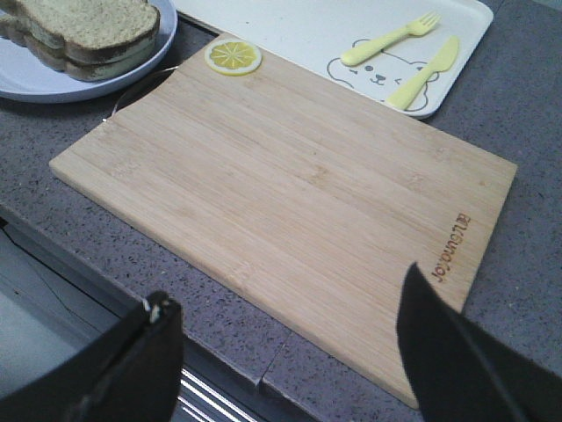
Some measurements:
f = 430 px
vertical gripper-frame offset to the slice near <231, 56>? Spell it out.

up by five centimetres

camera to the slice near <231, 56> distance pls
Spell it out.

forty-five centimetres

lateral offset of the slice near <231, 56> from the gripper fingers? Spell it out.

left by five centimetres

